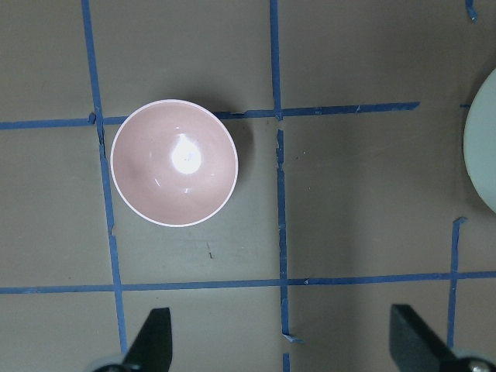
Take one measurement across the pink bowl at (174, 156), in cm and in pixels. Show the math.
True span ≈ 14.9 cm
Opposite edges: (174, 100), (174, 226)
Apparent span = 226 − 100 = 126 px
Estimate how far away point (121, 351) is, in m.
0.539
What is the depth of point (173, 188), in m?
0.482
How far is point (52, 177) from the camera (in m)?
0.495
